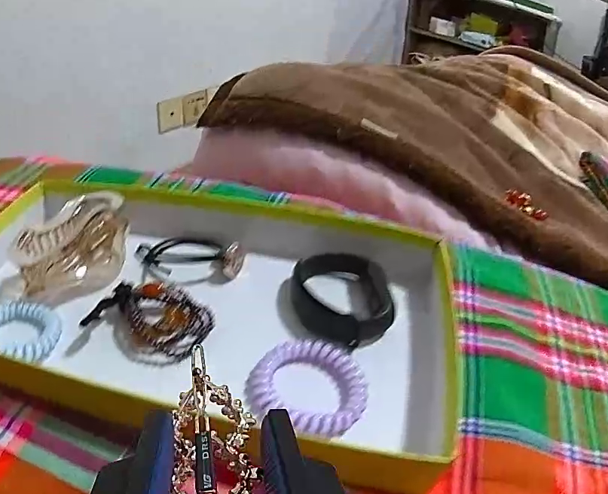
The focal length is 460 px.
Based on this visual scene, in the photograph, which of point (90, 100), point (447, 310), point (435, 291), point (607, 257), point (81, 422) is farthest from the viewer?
point (90, 100)

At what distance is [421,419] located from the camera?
200 mm

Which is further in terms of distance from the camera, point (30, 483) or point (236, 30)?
point (236, 30)

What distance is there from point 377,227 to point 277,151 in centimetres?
23.0

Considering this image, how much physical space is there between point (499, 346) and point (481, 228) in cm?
19.8

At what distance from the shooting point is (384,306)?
0.783 feet

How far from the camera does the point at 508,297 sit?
0.937 ft

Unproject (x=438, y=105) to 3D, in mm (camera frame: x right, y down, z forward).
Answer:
(182, -187, 576)

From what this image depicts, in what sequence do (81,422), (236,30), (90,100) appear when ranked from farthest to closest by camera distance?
(236,30), (90,100), (81,422)

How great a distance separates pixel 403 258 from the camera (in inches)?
10.95

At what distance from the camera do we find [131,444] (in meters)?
0.174

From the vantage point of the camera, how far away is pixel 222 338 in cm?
23.0

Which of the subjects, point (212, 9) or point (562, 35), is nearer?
point (212, 9)

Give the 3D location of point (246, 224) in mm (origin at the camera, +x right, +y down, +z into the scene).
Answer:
(-35, -14, 289)

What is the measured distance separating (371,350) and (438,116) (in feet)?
1.258

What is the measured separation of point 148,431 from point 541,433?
196 mm

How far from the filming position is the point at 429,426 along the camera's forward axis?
191 millimetres

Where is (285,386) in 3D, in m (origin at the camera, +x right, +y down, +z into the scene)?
(-0.008, 0.065, 0.210)

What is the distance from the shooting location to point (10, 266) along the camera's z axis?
26.2cm

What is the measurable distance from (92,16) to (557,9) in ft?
7.316

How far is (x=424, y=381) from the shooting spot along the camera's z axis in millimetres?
217

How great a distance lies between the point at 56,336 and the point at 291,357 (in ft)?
0.398

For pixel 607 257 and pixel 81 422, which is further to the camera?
pixel 607 257
